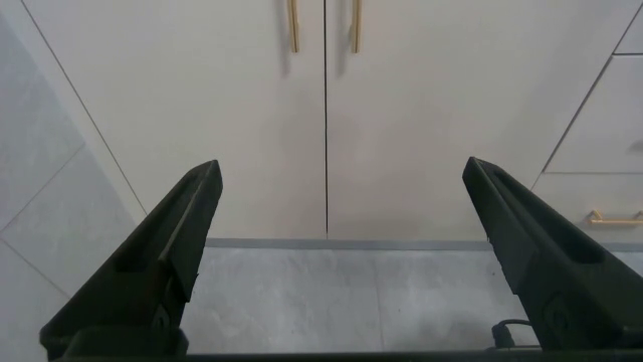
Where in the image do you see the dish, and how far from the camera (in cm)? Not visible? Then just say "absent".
absent
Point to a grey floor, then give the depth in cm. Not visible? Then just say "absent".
(333, 292), 80.5 centimeters
